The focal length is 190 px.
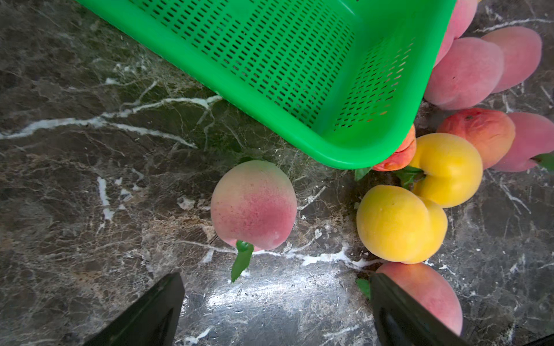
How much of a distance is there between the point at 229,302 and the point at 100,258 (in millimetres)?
127

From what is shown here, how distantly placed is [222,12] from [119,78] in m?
0.129

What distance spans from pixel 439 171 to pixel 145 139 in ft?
1.010

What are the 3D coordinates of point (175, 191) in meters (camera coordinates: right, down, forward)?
(-0.102, 0.018, 0.198)

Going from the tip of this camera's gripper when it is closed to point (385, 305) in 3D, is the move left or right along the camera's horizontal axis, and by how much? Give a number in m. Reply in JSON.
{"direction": "right", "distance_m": 0.047}

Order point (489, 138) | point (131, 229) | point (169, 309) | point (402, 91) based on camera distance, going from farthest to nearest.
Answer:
point (489, 138) > point (131, 229) > point (402, 91) > point (169, 309)

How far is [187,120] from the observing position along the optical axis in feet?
0.678

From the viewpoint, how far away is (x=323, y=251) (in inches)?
9.12

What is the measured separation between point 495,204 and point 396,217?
0.272 metres

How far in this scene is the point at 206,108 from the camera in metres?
0.212

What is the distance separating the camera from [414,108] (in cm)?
15.8

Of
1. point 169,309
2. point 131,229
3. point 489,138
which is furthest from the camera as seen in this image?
point 489,138

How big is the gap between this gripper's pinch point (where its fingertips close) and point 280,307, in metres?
0.148

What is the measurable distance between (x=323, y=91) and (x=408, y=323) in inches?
9.02

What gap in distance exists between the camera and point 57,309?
0.167 meters

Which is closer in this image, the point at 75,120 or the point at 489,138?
the point at 75,120

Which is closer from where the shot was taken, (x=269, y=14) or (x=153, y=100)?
(x=153, y=100)

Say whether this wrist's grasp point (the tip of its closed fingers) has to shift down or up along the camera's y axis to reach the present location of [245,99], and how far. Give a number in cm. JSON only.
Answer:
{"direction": "up", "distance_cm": 9.4}

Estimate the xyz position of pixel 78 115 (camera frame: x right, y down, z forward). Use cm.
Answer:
(-18.6, -5.1, 18.3)

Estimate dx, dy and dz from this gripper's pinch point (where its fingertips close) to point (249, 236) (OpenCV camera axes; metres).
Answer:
(-0.020, -0.005, 0.052)

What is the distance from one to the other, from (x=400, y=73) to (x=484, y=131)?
0.149m

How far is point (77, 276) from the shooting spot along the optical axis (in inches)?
6.79

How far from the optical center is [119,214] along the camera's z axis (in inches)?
7.25

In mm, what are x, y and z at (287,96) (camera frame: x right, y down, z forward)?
(15, -85, 231)

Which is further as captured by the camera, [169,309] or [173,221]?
[173,221]

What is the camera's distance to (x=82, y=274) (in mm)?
173

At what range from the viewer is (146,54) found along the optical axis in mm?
203
